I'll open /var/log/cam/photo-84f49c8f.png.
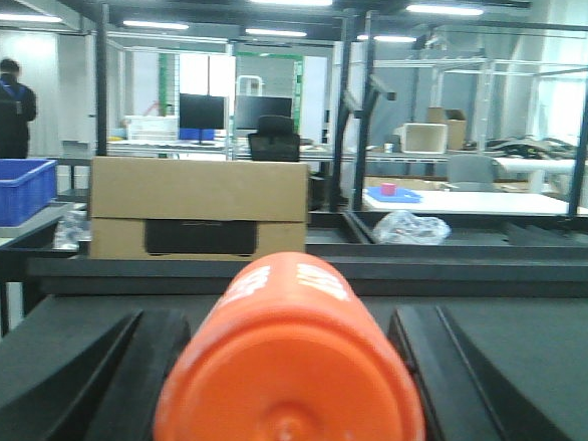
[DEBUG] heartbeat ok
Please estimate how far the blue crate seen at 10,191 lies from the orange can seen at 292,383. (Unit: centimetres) A string stretched from the blue crate seen at 10,191 to the orange can seen at 292,383 would measure 158.9 centimetres.
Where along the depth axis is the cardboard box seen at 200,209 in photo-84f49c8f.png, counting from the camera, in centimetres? The cardboard box seen at 200,209 in photo-84f49c8f.png is at a depth of 101.5 centimetres.
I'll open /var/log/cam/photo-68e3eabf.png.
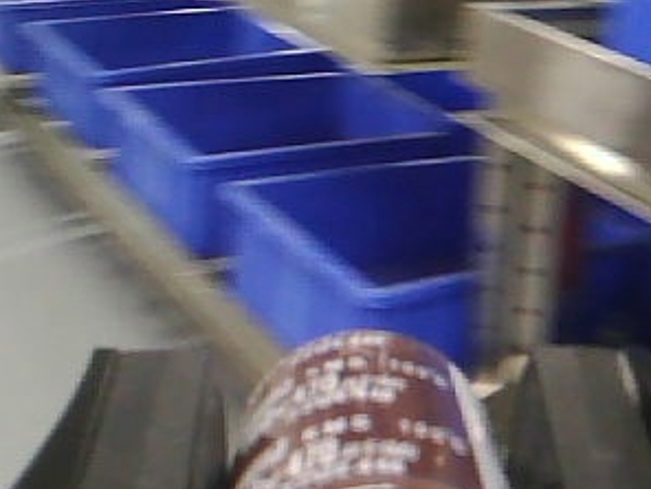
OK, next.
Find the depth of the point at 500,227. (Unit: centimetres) The point at 500,227 has a depth from the camera of 108.0 centimetres.
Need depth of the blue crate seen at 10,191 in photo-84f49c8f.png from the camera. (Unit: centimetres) The blue crate seen at 10,191 in photo-84f49c8f.png lies at roughly 143.4 centimetres from the camera.
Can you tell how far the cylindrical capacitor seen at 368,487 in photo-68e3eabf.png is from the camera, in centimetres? The cylindrical capacitor seen at 368,487 in photo-68e3eabf.png appears at a camera distance of 9.1 centimetres.
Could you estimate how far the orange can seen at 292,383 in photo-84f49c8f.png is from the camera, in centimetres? The distance from the camera to the orange can seen at 292,383 in photo-84f49c8f.png is 8.2 centimetres.
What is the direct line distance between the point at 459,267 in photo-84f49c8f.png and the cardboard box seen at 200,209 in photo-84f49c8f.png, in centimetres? The point at 459,267 in photo-84f49c8f.png and the cardboard box seen at 200,209 in photo-84f49c8f.png sit about 56.7 centimetres from each other.
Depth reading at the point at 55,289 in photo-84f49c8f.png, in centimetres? The distance from the camera to the point at 55,289 in photo-84f49c8f.png comes out to 99.4 centimetres.
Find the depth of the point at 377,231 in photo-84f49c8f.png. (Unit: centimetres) Measured from the camera, the point at 377,231 in photo-84f49c8f.png is 177.9 centimetres away.
